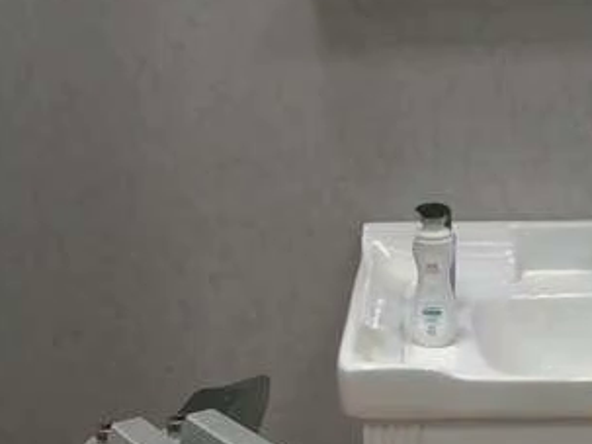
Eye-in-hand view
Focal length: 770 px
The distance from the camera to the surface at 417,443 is 24.4 inches.
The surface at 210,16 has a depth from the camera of 39.1 inches.
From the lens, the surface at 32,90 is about 41.0 inches away.
